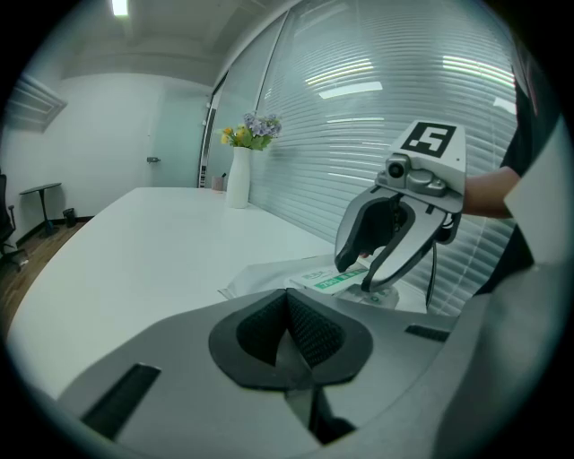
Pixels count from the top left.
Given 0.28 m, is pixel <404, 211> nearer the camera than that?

yep

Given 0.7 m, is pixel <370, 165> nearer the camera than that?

yep

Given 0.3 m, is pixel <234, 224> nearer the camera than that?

nope

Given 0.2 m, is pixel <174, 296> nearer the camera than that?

yep

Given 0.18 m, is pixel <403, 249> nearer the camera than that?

yep

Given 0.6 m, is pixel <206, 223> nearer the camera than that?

yep

